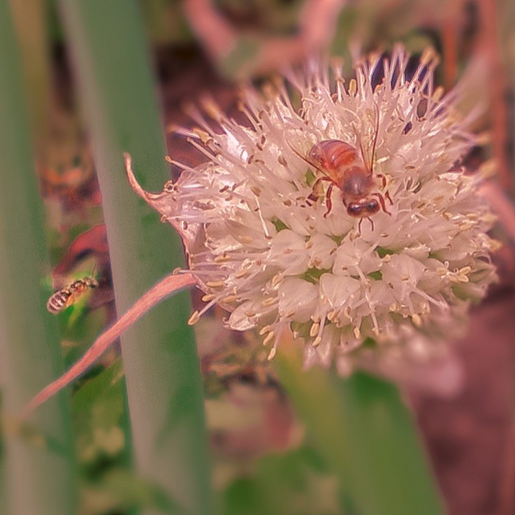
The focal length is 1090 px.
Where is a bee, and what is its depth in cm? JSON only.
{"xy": [350, 177], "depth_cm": 13.5}
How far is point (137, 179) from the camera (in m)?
0.148
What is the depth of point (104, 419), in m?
0.161
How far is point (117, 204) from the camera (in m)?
0.147
